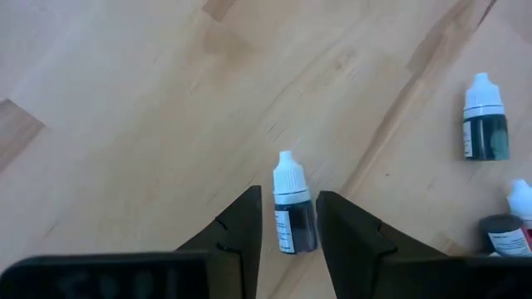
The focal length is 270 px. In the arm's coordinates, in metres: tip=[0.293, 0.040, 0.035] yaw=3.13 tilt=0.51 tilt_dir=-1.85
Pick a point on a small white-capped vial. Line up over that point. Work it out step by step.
Small white-capped vial: at (293, 211)
Where the gripper would land: (284, 198)
Offset right in the picture ≈ 0.003 m
Offset up in the picture ≈ -0.006 m
Picture right, in the arm's axes = (cos(yaw), sin(yaw)) = (cos(3.13), sin(3.13)) = (-1.000, 0.012)
Picture up, in the arm's axes = (-sin(yaw), cos(yaw)) = (-0.012, -1.000)
Move = offset right × picture right + offset up × picture up = 0.003 × (-1.000, 0.012) + (-0.006) × (-0.012, -1.000) = (-0.003, 0.006) m
Target = tip + move = (0.293, 0.040) + (-0.003, 0.006) = (0.290, 0.046) m
Length of the move = √((-0.003)² + 0.006²) = 0.007 m
Lined up before the move (within 0.02 m)? 0.007 < 0.02, so yes
